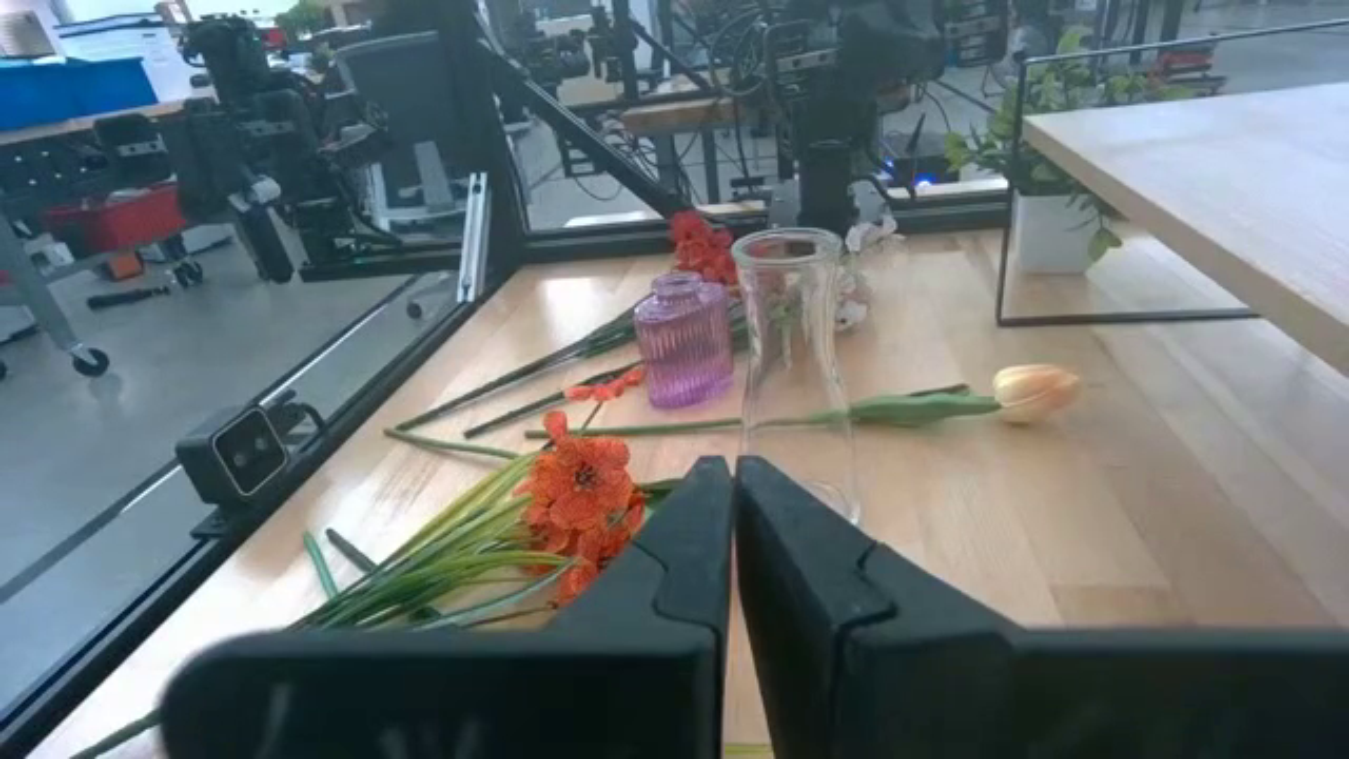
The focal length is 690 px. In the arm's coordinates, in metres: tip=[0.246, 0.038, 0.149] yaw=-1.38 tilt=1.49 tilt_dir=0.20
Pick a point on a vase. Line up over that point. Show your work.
Vase: at (797, 429)
Spot straight below the gripper: below the picture
Gap right in the picture: about 0.033 m
Gap up in the picture: about 0.175 m
Picture right, in the arm's axes = (cos(yaw), sin(yaw)) = (cos(-1.38), sin(-1.38)) = (0.190, -0.982)
Picture up, in the arm's axes = (-sin(yaw), cos(yaw)) = (0.982, 0.190)
Move = gap right * picture right + gap up * picture up = 0.033 * (0.190, -0.982) + 0.175 * (0.982, 0.190) = (0.178, 0.001) m
Target = tip + move = (0.246, 0.038) + (0.178, 0.001) = (0.424, 0.039) m
Length of the move = sqrt(0.178^2 + 0.001^2) = 0.178 m
Lined up before moving (within 0.02 m)? 0.178 >= 0.02, so no
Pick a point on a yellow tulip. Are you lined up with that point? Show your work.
Yellow tulip: at (1038, 386)
Spot straight below the gripper: below the picture
Gap right in the picture: about 0.175 m
Gap up in the picture: about 0.244 m
Picture right, in the arm's axes = (cos(yaw), sin(yaw)) = (cos(-1.38), sin(-1.38)) = (0.190, -0.982)
Picture up, in the arm's axes = (-sin(yaw), cos(yaw)) = (0.982, 0.190)
Move = gap right * picture right + gap up * picture up = 0.175 * (0.190, -0.982) + 0.244 * (0.982, 0.190) = (0.273, -0.125) m
Target = tip + move = (0.246, 0.038) + (0.273, -0.125) = (0.519, -0.087) m
Length of the move = sqrt(0.273^2 + (-0.125)^2) = 0.300 m
Lined up (within 0.02 m)? 0.300 >= 0.02, so no
